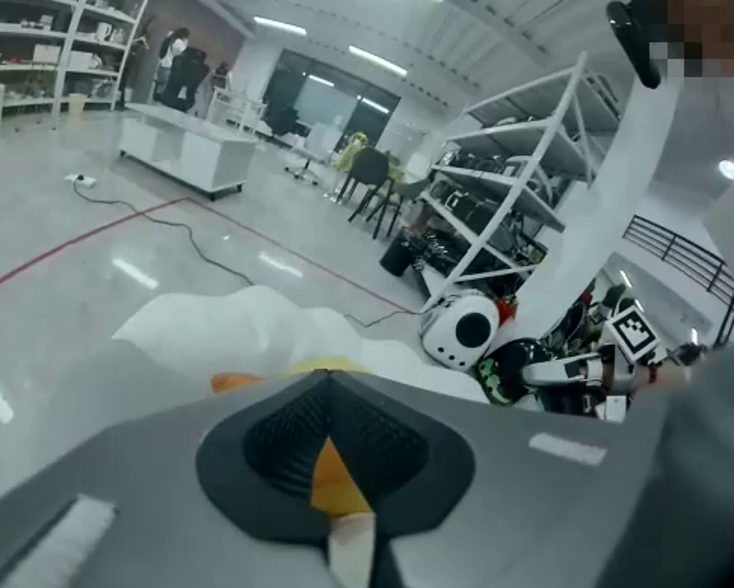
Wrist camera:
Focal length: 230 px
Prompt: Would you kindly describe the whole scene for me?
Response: This is a wide, tilted view of a bright indoor workspace with a glossy floor, shelving, chairs and a low white cabinet on wheels. A grey surface with a dark, ridged part fills the foreground, with something white and puffy just beyond it. On the right are a second mechanical device with a black-and-white square marker and a rack full of assorted items.

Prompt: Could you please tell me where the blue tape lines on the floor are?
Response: The floor lines are red, not blue; they're on the left and centre.

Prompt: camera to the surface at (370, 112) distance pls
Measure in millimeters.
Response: 4280

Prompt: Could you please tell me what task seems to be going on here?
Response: Possibly handling a soft white item; it's unclear

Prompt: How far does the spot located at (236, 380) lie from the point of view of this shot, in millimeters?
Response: 281

